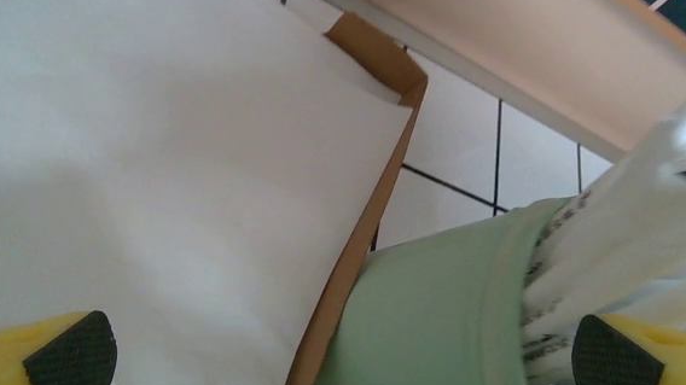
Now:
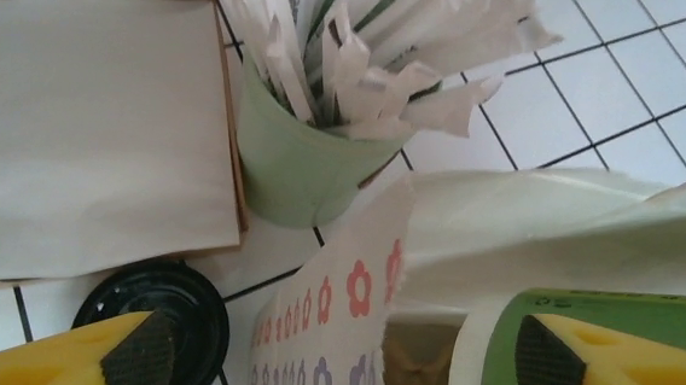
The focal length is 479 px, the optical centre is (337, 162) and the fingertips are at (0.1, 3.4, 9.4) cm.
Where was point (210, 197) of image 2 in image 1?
[262, 350]
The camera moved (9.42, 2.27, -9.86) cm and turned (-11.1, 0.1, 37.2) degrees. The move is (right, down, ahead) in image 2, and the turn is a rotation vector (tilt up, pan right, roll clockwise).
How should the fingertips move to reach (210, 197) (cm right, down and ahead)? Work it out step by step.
Same point in image 1: (262, 350)
Lens distortion: small
Corrected for the turn = (262, 350) rotated by (11.1, -0.1, -37.2) degrees = (359, 262)
Disparity in x = 359 - 210 = 149 px
Pixels from centre = 359 - 337 = 22 px
Depth = (focal length * move right - pixels from centre * move ahead) / disparity = (479 * 9.42 - 22 * (-9.86)) / 149 = (4512.18 - (-216.92)) / 149 = 4729.1 / 149 = 31.7 cm
Right of the camera = (x - centre x) * depth / focal length = (210 - 337) * 31.7 / 479 = -8.4 cm
Down from the camera = (y - centre y) * depth / focal length = (197 - 162) * 31.7 / 479 = 2.3 cm
From the fingertips = (right, down, depth) - fingertips = (-8.4, 2.3, 31.7) - (0.1, 3.4, 9.4) = (-8.5, -1.1, 22.3) cm
Is that point where the fingertips would close? no
